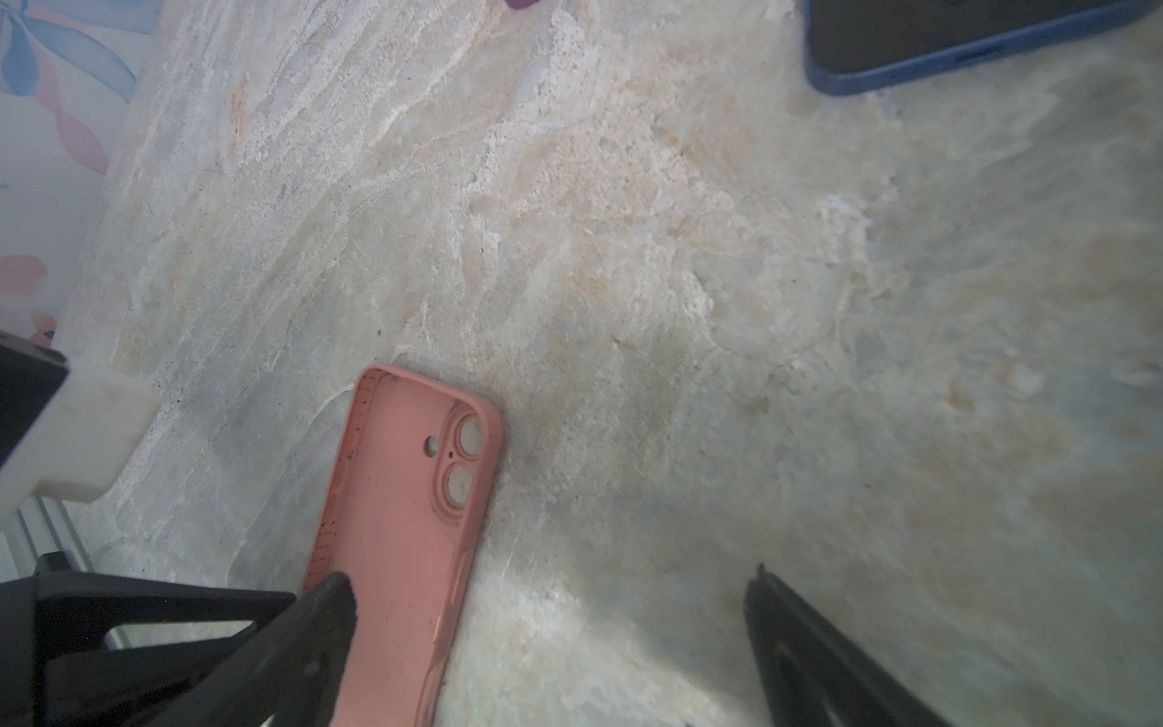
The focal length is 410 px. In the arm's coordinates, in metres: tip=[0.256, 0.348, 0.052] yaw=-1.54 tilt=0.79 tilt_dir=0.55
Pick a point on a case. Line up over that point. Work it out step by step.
Case: at (409, 503)
Going straight down, the gripper lands at: (600, 558)
Offset right in the image ≈ -0.080 m
Offset up in the image ≈ 0.011 m
Image right, in the arm's axes = (cos(yaw), sin(yaw)) = (cos(-1.54), sin(-1.54)) = (0.031, -1.000)
Image up, in the arm's axes = (-sin(yaw), cos(yaw)) = (1.000, 0.031)
Move = offset right × image right + offset up × image up = -0.080 × (0.031, -1.000) + 0.011 × (1.000, 0.031) = (0.009, 0.080) m
Goal = tip + move = (0.256, 0.348) + (0.009, 0.080) = (0.265, 0.428) m
Distance to move = √(0.009² + 0.080²) = 0.081 m
Lined up already (within 0.02 m)? 0.081 ≥ 0.02, so no
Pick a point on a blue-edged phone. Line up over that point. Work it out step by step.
Blue-edged phone: at (944, 50)
Going straight down, the gripper lands at: (600, 558)
Offset right in the image ≈ 0.097 m
Offset up in the image ≈ 0.120 m
Image right, in the arm's axes = (cos(yaw), sin(yaw)) = (cos(-1.54), sin(-1.54)) = (0.031, -1.000)
Image up, in the arm's axes = (-sin(yaw), cos(yaw)) = (1.000, 0.031)
Move = offset right × image right + offset up × image up = 0.097 × (0.031, -1.000) + 0.120 × (1.000, 0.031) = (0.123, -0.093) m
Goal = tip + move = (0.256, 0.348) + (0.123, -0.093) = (0.379, 0.255) m
Distance to move = √(0.123² + (-0.093)²) = 0.154 m
Lined up already (within 0.02 m)? 0.154 ≥ 0.02, so no
